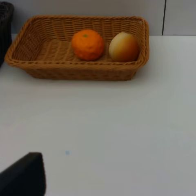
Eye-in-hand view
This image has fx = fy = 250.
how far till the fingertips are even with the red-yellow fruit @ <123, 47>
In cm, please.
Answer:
43 centimetres
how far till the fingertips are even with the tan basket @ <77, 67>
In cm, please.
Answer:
38 centimetres
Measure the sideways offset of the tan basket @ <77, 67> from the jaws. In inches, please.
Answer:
left: 4 inches
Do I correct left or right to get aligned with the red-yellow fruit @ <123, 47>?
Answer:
left
